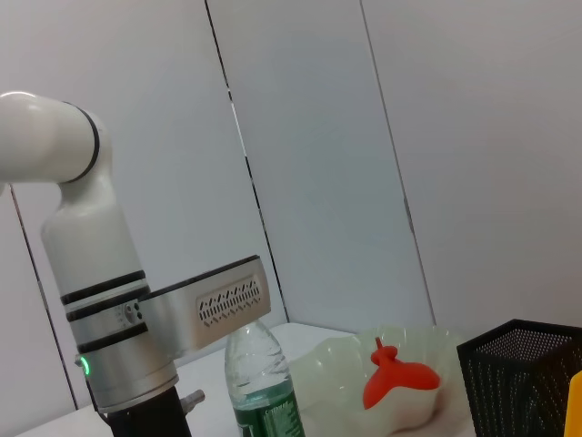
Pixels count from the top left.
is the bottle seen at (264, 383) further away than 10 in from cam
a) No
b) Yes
b) Yes

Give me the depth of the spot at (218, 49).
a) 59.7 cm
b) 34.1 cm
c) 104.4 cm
c) 104.4 cm

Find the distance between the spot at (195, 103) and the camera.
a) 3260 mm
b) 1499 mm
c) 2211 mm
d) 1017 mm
d) 1017 mm

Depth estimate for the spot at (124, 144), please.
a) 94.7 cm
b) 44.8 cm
a) 94.7 cm

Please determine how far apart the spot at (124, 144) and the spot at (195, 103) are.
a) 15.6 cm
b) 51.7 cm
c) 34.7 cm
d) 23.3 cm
a) 15.6 cm

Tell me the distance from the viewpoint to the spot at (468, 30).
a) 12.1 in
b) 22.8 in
b) 22.8 in

